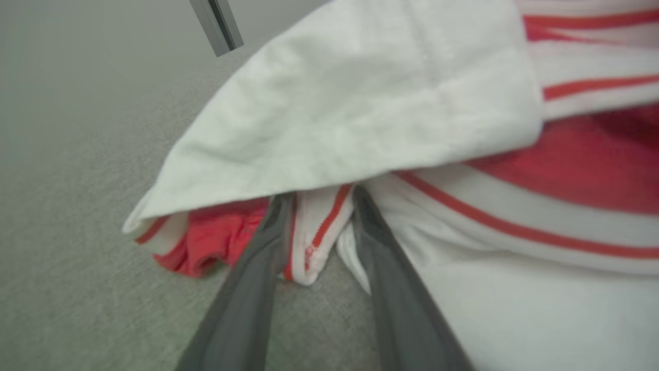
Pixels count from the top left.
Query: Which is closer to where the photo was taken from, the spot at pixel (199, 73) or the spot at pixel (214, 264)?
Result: spot at pixel (214, 264)
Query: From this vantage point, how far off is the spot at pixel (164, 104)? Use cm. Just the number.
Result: 18.1
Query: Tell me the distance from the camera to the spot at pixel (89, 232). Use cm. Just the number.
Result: 11.5
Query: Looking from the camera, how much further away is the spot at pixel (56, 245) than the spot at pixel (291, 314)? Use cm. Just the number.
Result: 3.5
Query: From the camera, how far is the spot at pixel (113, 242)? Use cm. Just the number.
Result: 10.8
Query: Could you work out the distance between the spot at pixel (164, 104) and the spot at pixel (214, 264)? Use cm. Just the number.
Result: 14.2
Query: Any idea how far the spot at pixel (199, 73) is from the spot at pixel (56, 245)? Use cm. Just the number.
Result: 15.0
